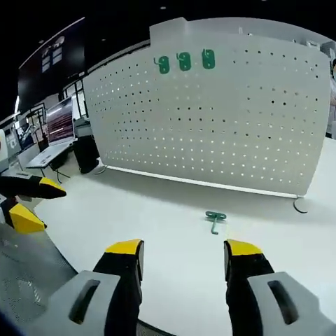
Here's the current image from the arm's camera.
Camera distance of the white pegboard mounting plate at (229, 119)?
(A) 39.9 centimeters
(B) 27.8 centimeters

(B) 27.8 centimeters

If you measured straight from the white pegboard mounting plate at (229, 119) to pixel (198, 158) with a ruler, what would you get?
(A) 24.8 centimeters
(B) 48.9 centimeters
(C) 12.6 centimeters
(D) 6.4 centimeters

(C) 12.6 centimeters

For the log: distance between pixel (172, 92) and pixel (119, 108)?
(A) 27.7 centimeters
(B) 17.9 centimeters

(B) 17.9 centimeters

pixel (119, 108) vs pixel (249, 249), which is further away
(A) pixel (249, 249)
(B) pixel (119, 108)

(B) pixel (119, 108)

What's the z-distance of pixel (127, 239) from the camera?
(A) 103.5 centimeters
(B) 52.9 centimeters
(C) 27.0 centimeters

(C) 27.0 centimeters

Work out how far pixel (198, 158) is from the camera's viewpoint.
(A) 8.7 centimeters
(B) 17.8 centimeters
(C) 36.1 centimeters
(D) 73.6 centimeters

(C) 36.1 centimeters

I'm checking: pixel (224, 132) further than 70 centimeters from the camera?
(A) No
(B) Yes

(A) No

